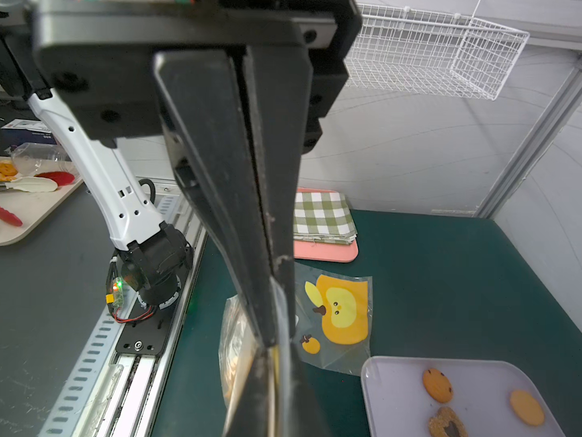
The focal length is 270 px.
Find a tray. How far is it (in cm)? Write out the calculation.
Position in the image: (400, 405)
Edges: (365, 405), (546, 405)
Apparent size = 546 - 365 = 181 px
Real size ≈ 28.2 cm
Distance = focal length · real size / apparent size = 270 · 28.2 / 181 = 42.1 cm
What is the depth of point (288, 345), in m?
0.083
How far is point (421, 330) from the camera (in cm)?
48.7
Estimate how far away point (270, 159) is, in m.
0.083
